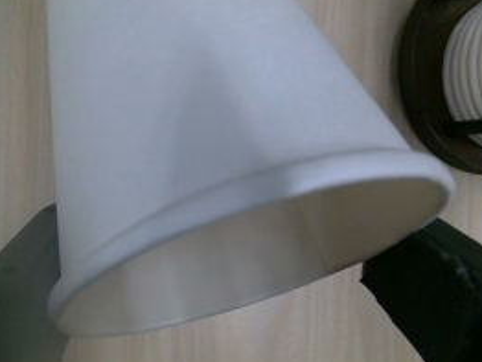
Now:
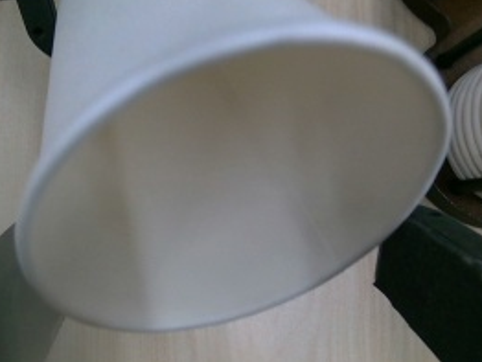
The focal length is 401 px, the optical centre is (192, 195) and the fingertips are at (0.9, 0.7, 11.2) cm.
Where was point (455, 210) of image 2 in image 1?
[446, 153]
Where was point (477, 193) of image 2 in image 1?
[471, 136]
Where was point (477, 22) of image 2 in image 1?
out of view
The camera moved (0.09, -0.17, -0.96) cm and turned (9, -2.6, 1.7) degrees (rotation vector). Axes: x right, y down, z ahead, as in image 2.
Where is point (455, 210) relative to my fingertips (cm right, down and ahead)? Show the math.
Match in image 1: (446, 153)
Lens distortion: small
Without the rotation = (446, 153) rotated by (-9, 2.6, -1.7) degrees = (470, 208)
Shift in x = 470 - 455 = 15 px
Pixels from centre = 470 - 192 = 278 px
Depth = (focal length * move right - pixels from centre * move ahead) / shift = (401 * 0.09 - 278 * (-0.96)) / 15 = (36.09 - (-266.88)) / 15 = 302.97 / 15 = 20.2 cm
Right of the camera ≈ 13.4 cm
Down from the camera ≈ 0.7 cm
Offset = (right, down, depth) - fingertips = (13.4, 0.7, 20.2) - (0.9, 0.7, 11.2) = (12.5, 0.0, 9.0) cm
Would the fingertips close on that exact spot? no
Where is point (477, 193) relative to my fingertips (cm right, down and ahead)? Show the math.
Match in image 1: (471, 136)
Lens distortion: small
Without the rotation = (471, 136) rotated by (-9, 2.6, -1.7) degrees = (494, 190)
Shift in x = 494 - 477 = 17 px
Pixels from centre = 494 - 192 = 302 px
Depth = (focal length * move right - pixels from centre * move ahead) / shift = (401 * 0.09 - 302 * (-0.96)) / 17 = (36.09 - (-289.92)) / 17 = 326.01 / 17 = 19.2 cm
Right of the camera ≈ 13.8 cm
Down from the camera ≈ -0.1 cm
Offset = (right, down, depth) - fingertips = (13.8, -0.1, 19.2) - (0.9, 0.7, 11.2) = (12.9, -0.8, 8.0) cm
Would the fingertips close on that exact spot? no
